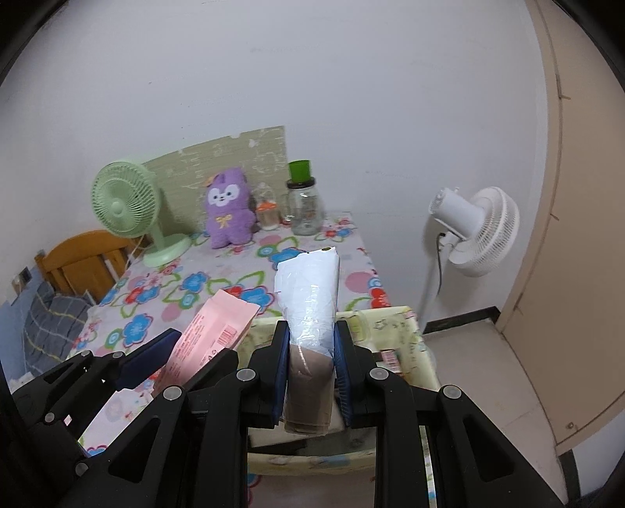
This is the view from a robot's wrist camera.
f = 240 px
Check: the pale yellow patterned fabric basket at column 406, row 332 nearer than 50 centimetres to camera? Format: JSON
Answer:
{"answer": true}
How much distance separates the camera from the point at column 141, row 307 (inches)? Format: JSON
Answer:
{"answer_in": 17.4}
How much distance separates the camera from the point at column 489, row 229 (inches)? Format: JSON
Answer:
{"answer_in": 19.6}
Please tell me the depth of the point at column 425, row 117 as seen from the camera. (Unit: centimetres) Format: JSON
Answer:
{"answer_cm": 55.6}
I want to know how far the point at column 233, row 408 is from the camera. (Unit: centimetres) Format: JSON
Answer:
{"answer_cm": 6.1}
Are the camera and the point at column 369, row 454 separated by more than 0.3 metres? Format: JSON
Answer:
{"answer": false}
